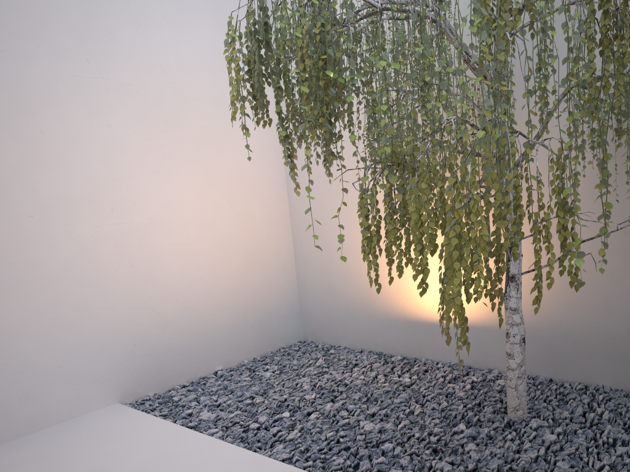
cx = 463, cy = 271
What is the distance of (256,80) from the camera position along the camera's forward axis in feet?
6.08

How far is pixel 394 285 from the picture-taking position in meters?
3.82

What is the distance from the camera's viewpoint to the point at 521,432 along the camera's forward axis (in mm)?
2562

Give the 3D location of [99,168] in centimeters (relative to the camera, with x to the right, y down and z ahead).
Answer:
(-221, -63, 315)

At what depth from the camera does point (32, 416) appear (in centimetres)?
293

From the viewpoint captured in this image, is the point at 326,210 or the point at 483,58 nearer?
the point at 483,58

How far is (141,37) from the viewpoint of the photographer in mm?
3309

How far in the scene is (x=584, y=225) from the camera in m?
1.55

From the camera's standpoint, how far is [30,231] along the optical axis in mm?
2879

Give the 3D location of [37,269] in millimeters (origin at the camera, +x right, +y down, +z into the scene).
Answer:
(-2384, -8, 2916)

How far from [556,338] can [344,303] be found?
5.94 ft

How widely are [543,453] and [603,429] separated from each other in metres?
0.39

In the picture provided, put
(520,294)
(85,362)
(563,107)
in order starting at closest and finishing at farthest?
(520,294), (563,107), (85,362)

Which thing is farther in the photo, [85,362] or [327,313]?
[327,313]

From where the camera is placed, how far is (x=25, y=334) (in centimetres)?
288

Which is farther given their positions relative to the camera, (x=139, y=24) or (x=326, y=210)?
(x=326, y=210)

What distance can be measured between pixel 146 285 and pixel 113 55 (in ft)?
4.73

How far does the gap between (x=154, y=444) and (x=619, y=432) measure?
2363 millimetres

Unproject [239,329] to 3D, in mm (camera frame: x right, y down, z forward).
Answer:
(-1697, 453, 3982)

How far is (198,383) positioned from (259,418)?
101 cm

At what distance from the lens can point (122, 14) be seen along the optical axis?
321 centimetres

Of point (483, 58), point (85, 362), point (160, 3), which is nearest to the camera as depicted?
point (483, 58)

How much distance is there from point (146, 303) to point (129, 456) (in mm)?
1186
